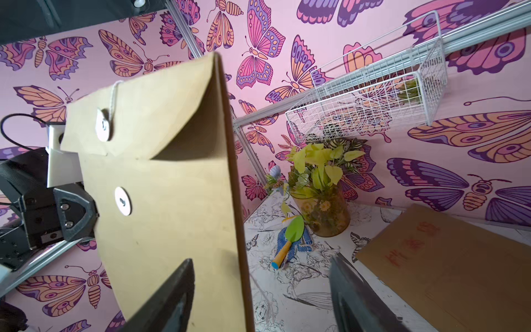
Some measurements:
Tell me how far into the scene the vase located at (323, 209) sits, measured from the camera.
22.0 inches.

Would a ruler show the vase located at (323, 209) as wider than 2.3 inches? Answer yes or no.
Yes.

